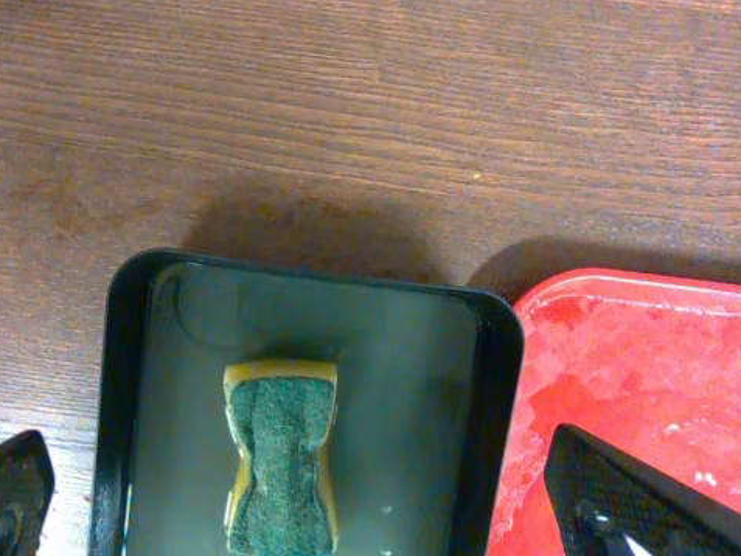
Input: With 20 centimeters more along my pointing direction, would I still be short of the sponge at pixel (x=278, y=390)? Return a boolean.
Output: false
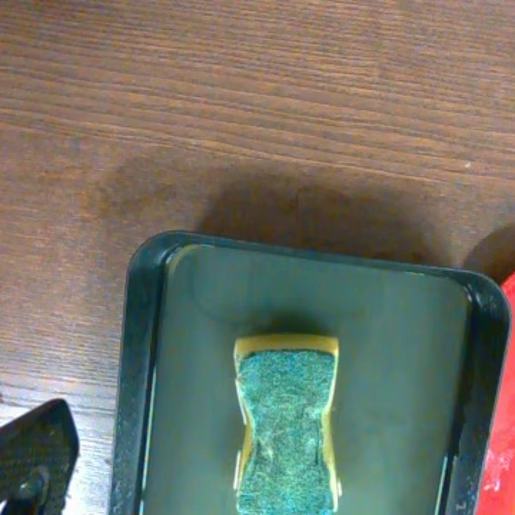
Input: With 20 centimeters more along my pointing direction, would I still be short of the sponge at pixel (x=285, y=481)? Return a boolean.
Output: false
